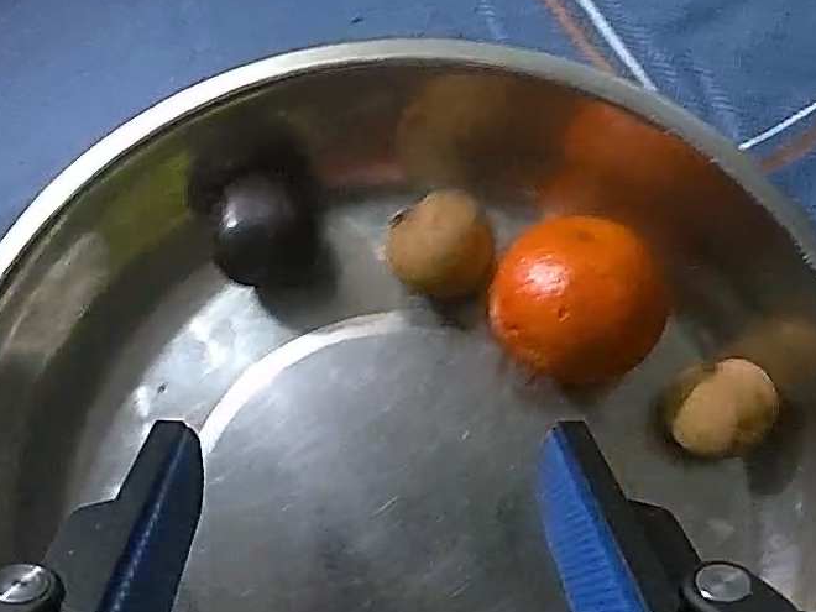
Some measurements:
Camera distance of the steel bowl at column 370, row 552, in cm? 16.8 cm.
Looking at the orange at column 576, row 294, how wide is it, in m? 0.038 m wide.
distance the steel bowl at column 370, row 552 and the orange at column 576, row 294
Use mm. approx 77 mm
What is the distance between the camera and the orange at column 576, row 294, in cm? 14.8 cm, roughly.
